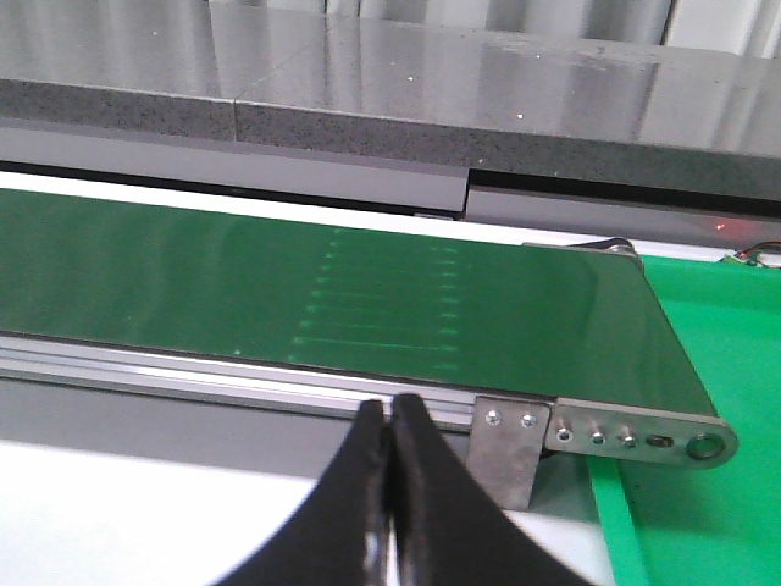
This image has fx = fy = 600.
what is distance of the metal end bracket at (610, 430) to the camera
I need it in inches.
10.6

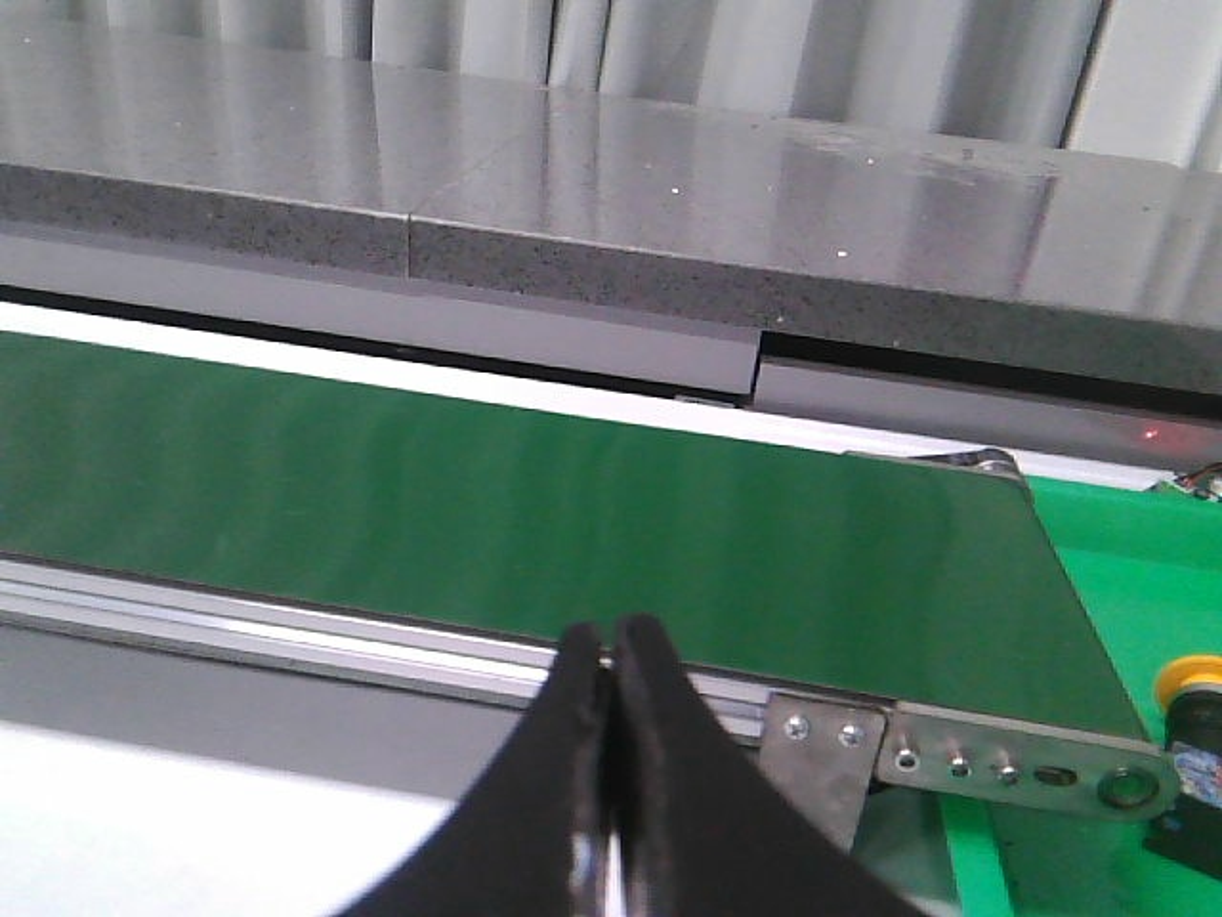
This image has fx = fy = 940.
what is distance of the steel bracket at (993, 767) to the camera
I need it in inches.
10.6

